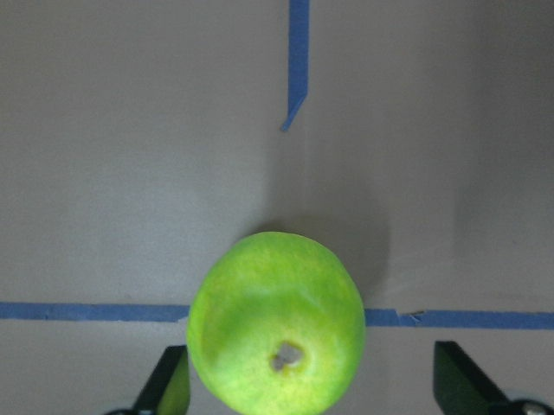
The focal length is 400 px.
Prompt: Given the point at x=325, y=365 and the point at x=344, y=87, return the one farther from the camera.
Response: the point at x=344, y=87

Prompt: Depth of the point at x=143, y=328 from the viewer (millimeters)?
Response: 223 millimetres

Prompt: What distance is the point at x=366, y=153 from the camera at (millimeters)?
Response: 204 millimetres

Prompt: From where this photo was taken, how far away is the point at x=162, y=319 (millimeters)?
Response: 222 millimetres

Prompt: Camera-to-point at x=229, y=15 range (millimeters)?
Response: 197 millimetres

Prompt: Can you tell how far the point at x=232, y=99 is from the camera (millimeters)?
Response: 203 millimetres

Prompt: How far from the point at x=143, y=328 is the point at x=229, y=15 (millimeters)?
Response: 172 millimetres

